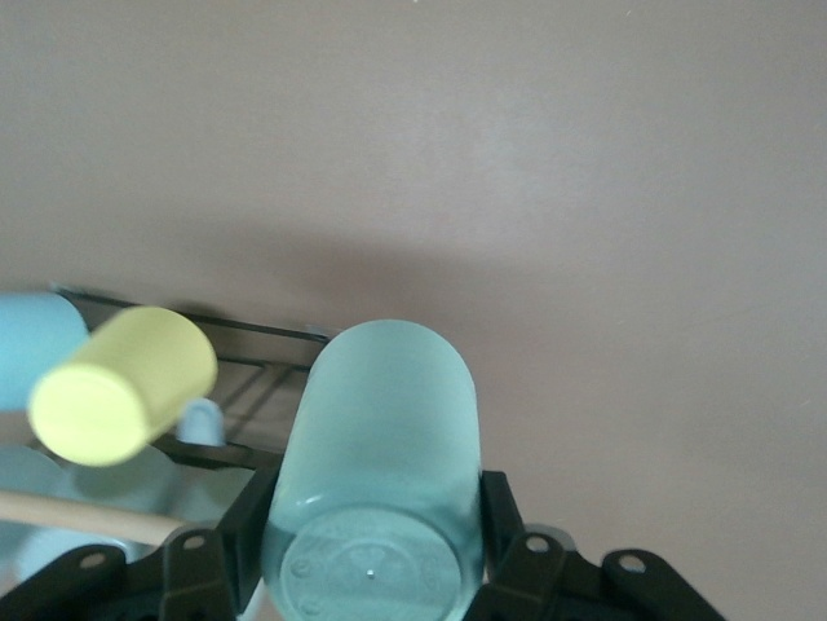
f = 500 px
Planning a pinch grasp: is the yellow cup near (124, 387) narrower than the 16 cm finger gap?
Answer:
yes
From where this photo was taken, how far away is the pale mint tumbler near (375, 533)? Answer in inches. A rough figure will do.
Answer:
5
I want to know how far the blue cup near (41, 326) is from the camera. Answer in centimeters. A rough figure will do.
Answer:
30
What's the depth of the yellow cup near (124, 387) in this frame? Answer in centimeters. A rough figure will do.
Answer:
25
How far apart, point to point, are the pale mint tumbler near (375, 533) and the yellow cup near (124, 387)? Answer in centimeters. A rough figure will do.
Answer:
20
